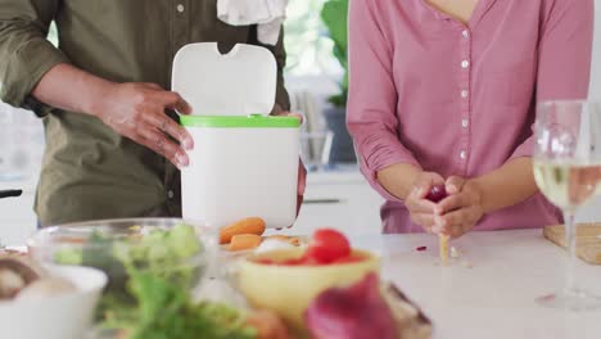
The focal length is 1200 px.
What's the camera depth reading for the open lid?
2.03 m.
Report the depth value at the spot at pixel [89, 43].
2.18 m.
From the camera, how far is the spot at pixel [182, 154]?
1.88 m.
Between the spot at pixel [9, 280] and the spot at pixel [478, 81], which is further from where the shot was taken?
The spot at pixel [478, 81].
